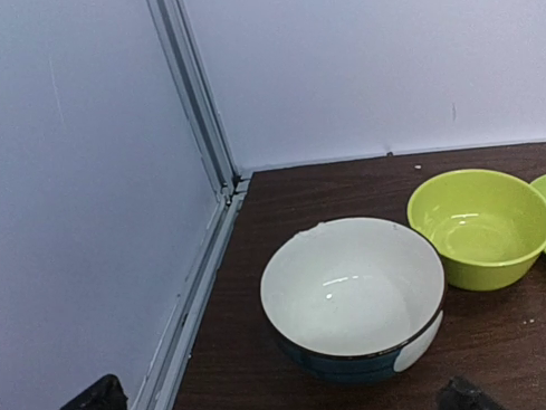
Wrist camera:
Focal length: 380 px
(1) Ranking point (249, 149) and point (214, 288) by distance from the camera, which comes out farther?
A: point (249, 149) B: point (214, 288)
Solution: A
(2) Point (372, 404) or point (447, 80), which one's closer?
A: point (447, 80) B: point (372, 404)
Solution: B
(3) Please give distance of point (226, 92) from point (317, 74).
A: 24.5 centimetres B: 50.7 centimetres C: 11.9 centimetres
Solution: C
(4) If you measured from the camera, would point (448, 325) or point (226, 92) be closer?
A: point (448, 325) B: point (226, 92)
Solution: A
